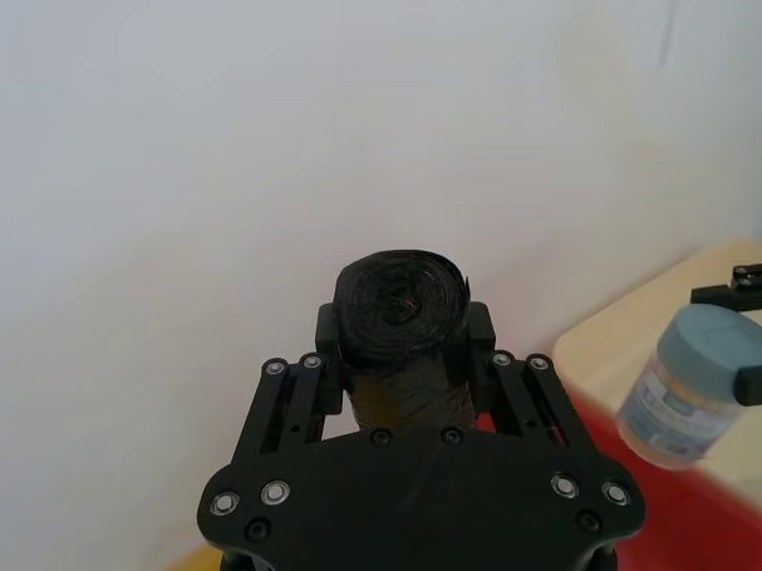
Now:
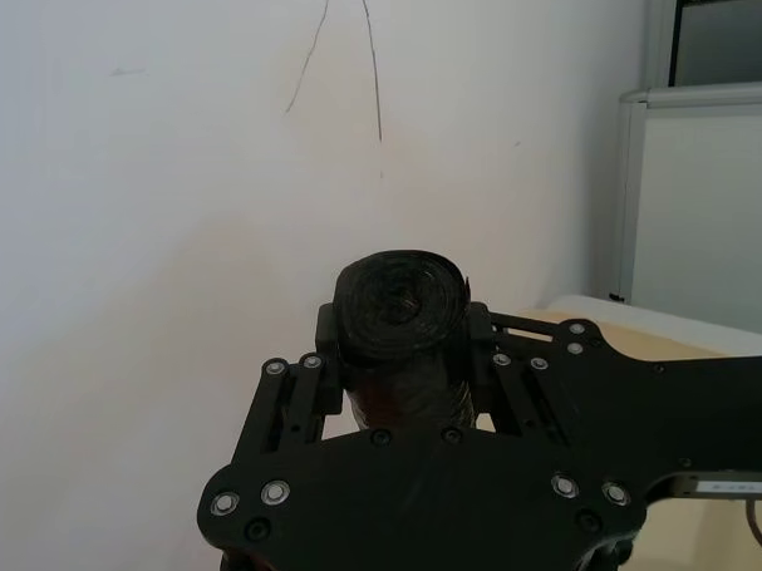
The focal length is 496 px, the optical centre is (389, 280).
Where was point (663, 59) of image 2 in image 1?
out of view
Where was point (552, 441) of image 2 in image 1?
on the gripper
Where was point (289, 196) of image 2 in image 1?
[593, 100]
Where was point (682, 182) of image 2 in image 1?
out of view
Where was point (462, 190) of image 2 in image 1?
[702, 126]
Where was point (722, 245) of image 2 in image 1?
out of view
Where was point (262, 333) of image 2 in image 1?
[556, 190]
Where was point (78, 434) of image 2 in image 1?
[468, 211]
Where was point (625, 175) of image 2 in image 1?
out of view
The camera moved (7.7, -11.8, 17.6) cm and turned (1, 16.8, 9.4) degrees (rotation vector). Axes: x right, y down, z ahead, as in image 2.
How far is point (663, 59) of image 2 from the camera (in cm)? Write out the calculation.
Match in image 1: out of view, so can't triangulate
Depth ~ 72.7 cm
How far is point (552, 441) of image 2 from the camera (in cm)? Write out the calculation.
Match in image 1: it moves with the camera, so can't triangulate
Depth ~ 12.6 cm
